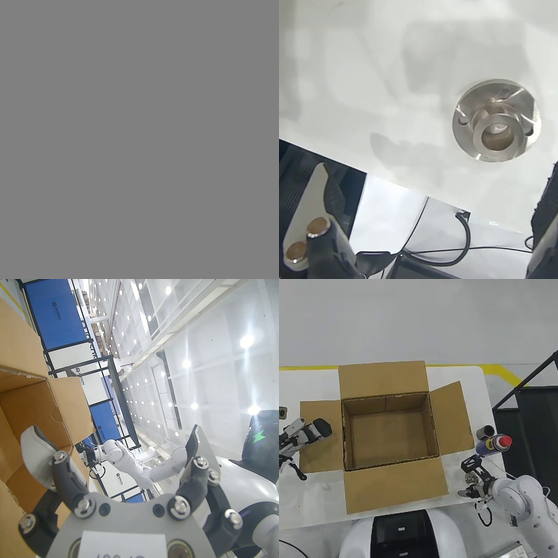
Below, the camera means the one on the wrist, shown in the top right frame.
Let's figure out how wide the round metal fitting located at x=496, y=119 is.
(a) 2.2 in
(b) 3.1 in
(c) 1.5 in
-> a
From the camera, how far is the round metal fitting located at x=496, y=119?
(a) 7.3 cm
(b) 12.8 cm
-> b
